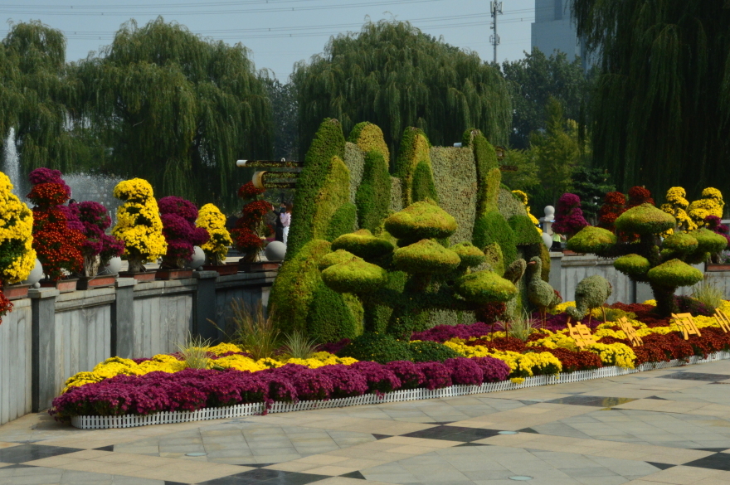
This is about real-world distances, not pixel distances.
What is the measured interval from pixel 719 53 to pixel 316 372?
17.3 metres

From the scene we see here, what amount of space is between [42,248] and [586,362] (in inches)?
273

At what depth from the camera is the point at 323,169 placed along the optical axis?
1326cm

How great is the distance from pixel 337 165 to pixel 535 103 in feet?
223

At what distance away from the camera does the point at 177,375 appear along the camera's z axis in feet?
31.5

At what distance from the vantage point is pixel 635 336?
13.0 m

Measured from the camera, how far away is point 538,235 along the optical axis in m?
16.0

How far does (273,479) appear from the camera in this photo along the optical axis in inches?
261

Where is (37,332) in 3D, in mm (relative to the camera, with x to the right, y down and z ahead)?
(-3536, 977, 9662)

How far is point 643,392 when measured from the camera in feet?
35.0

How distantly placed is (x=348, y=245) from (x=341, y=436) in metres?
3.81

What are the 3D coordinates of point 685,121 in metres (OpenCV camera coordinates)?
(8.20, -3.10, 23.10)

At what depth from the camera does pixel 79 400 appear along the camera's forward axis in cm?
876

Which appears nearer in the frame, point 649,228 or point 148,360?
point 148,360

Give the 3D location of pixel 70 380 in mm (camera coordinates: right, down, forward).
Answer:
(-3185, 1500, 9691)

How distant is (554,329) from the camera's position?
14.3 metres

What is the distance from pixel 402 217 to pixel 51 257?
428 cm

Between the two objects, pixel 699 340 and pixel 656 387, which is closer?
pixel 656 387

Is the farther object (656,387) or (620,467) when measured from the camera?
(656,387)

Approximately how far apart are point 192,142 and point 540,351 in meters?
21.5

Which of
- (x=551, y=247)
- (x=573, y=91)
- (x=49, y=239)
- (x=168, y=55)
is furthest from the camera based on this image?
(x=573, y=91)

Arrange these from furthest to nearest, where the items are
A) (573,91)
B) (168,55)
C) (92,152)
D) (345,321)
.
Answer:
(573,91) > (92,152) > (168,55) > (345,321)

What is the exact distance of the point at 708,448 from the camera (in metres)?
7.60
